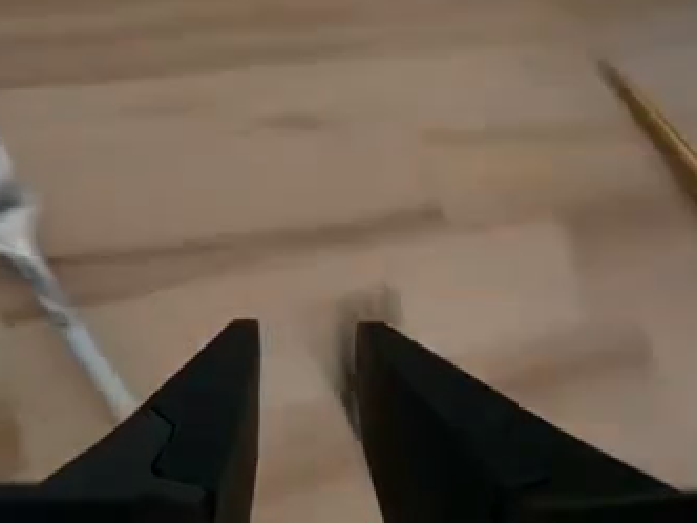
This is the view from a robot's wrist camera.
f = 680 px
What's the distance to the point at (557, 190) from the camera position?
It's roughly 27.8 cm from the lens.
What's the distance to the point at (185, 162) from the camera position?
It's roughly 21.4 cm from the lens.
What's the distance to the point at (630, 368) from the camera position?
It's roughly 28.0 cm from the lens.
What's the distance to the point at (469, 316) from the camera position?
It's roughly 25.2 cm from the lens.
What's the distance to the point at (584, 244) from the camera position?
It's roughly 28.0 cm from the lens.
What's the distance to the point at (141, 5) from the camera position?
It's roughly 21.4 cm from the lens.
